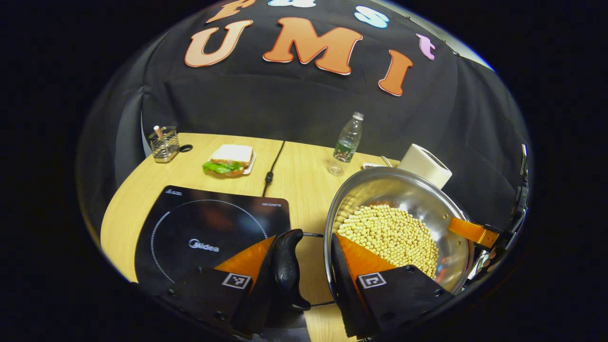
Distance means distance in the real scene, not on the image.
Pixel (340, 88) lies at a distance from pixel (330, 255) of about 24.1 in.
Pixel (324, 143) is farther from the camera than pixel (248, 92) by 6.7 in.
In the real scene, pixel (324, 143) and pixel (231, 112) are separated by 17.6 in, point to point.
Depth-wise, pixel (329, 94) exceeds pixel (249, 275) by 17.6 in.
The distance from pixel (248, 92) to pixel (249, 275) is 25.4 in.
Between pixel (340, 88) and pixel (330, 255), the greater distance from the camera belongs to pixel (340, 88).
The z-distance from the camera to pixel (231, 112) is 21.8 in.
